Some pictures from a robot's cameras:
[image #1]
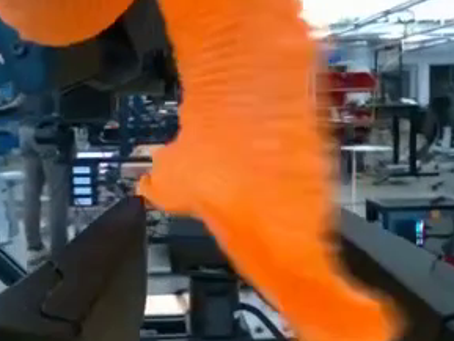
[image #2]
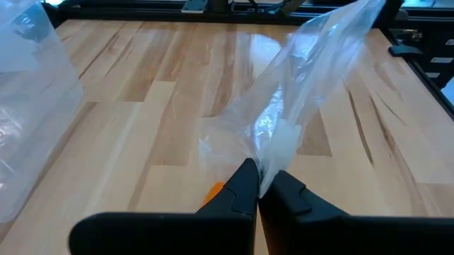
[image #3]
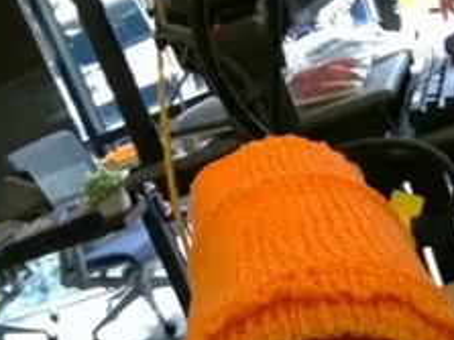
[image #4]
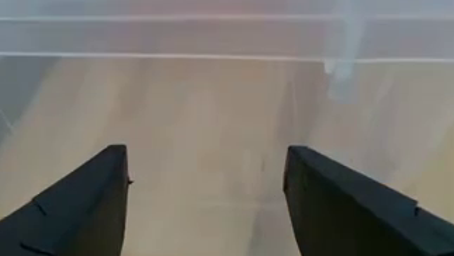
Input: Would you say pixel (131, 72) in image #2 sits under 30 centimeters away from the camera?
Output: no
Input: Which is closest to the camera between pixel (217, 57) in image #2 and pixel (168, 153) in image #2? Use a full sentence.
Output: From the camera's viewpoint, the closer of pixel (217, 57) in image #2 and pixel (168, 153) in image #2 is pixel (168, 153) in image #2.
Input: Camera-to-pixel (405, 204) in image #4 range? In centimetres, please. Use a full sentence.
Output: Seen from the camera, pixel (405, 204) in image #4 lies at a depth of 8.1 centimeters.
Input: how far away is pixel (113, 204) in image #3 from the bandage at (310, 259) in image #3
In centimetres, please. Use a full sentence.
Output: The direct distance between the bandage at (310, 259) in image #3 and pixel (113, 204) in image #3 works out to 186.3 centimeters.
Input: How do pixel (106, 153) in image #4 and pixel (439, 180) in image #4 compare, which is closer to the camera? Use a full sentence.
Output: In the depth comparison of pixel (106, 153) in image #4 and pixel (439, 180) in image #4, the closer one is pixel (106, 153) in image #4.
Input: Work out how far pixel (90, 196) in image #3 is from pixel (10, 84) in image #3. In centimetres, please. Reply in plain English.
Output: Straight-line distance, pixel (90, 196) in image #3 to pixel (10, 84) in image #3: 170.3 centimeters.
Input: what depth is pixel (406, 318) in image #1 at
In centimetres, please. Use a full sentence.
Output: The distance from the camera to pixel (406, 318) in image #1 is 7.1 centimeters.
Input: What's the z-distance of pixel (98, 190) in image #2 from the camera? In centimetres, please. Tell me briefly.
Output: Pixel (98, 190) in image #2 is at a depth of 25.7 centimeters.
